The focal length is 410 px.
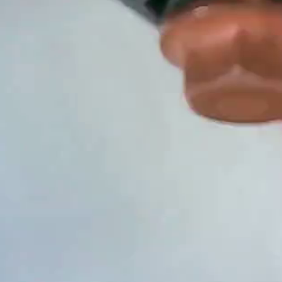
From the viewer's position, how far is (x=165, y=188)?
0.25 m

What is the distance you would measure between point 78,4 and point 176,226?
0.15m

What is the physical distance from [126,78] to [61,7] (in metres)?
0.06

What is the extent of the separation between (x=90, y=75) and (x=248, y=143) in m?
0.10

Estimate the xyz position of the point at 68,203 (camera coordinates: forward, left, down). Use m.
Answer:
(0.258, 0.046, 0.039)

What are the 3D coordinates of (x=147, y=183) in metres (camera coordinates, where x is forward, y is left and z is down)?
(0.253, -0.004, 0.026)

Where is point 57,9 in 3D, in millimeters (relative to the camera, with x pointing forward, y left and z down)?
(247, 51, -81)

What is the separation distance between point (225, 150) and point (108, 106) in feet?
0.25

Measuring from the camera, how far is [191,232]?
254 mm

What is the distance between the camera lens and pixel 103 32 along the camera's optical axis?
0.25m

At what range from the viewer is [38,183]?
0.849 feet

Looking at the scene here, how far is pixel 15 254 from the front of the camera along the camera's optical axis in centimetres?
26.4

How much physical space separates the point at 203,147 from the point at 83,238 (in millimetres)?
94

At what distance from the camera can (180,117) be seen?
9.71 inches

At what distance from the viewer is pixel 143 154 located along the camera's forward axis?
9.90 inches

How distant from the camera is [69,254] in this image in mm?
262

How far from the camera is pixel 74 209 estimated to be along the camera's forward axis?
0.26 m

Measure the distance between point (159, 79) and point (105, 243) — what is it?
108 mm
